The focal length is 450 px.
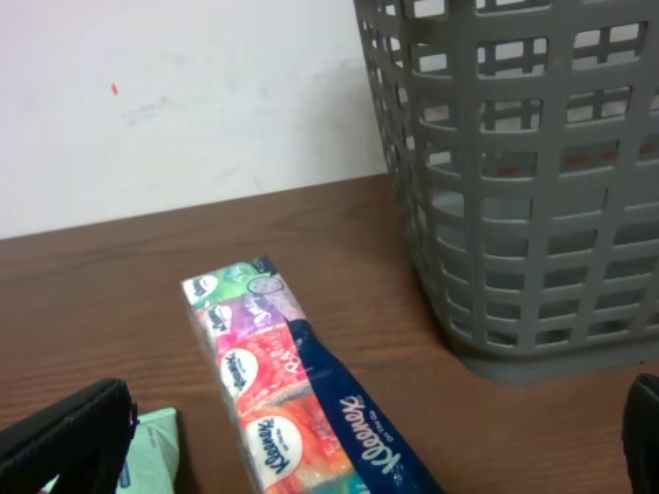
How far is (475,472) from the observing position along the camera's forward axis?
0.803 feet

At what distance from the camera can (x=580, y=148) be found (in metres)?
0.404

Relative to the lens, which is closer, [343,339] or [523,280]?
[523,280]

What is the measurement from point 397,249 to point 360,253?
3.8 centimetres

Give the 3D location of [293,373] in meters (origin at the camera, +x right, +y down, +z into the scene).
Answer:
(-0.020, 0.070, 0.248)

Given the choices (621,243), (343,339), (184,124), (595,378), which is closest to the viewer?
(621,243)

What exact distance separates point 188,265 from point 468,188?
14.22 inches

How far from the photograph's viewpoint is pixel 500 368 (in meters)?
0.284

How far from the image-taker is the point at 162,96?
0.552 metres

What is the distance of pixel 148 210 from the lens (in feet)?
2.050

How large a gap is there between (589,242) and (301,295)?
253mm

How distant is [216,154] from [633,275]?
49.9 centimetres

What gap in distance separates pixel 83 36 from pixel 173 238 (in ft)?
0.822

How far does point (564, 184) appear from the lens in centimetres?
18.9

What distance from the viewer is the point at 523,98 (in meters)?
0.168

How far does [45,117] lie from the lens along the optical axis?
554 millimetres

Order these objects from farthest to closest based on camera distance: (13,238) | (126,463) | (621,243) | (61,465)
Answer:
(13,238), (126,463), (621,243), (61,465)

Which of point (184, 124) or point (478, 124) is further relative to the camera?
point (184, 124)

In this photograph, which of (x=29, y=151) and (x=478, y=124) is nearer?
(x=478, y=124)

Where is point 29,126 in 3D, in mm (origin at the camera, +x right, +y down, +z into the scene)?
(-371, -149, 558)

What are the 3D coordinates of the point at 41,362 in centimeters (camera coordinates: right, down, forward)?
(-24.5, 9.9, 38.4)

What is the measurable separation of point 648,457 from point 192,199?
603mm

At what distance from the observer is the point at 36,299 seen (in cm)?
47.4
